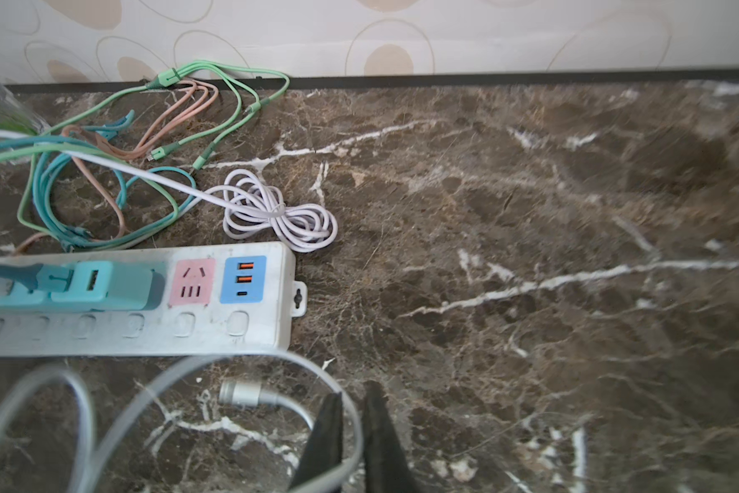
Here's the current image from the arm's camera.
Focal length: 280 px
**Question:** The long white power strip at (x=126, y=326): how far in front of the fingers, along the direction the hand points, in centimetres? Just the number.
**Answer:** 10.0

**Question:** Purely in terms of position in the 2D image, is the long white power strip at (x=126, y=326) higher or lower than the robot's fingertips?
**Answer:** higher

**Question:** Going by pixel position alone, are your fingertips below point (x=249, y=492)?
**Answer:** no

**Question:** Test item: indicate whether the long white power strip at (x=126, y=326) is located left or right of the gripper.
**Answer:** left

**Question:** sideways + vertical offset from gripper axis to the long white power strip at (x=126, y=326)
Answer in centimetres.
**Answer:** left by 17.2 / down by 5.8

